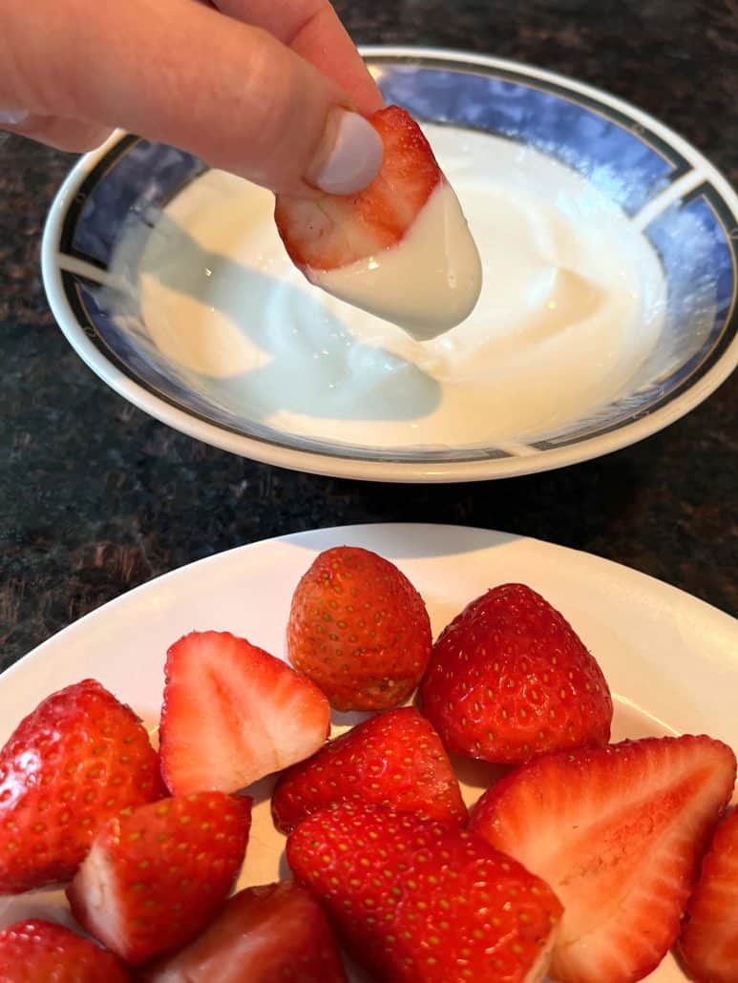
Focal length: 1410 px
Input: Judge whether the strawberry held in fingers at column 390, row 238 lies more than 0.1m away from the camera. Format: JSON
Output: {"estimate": true}
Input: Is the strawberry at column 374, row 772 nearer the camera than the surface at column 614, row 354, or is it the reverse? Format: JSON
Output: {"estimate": "strawberry at column 374, row 772"}
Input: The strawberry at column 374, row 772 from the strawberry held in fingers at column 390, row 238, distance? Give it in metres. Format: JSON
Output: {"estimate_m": 0.100}
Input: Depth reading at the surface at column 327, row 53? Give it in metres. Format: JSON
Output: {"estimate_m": 0.298}
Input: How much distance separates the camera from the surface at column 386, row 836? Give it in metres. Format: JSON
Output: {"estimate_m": 0.225}
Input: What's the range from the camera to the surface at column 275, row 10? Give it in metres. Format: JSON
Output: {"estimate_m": 0.295}
